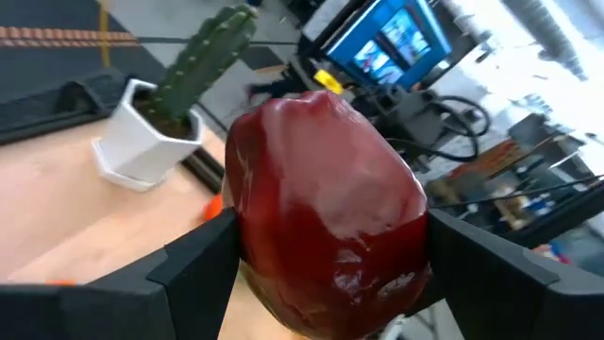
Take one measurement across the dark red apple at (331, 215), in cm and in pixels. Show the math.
Physical size ~ 5.7 cm
Opposite edges: (241, 231), (425, 200)
Apparent size = sqrt((425 - 241)**2 + (231 - 200)**2) = 187 px
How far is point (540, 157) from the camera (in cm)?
432.2
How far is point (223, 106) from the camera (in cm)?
276.3
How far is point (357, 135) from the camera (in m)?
0.09
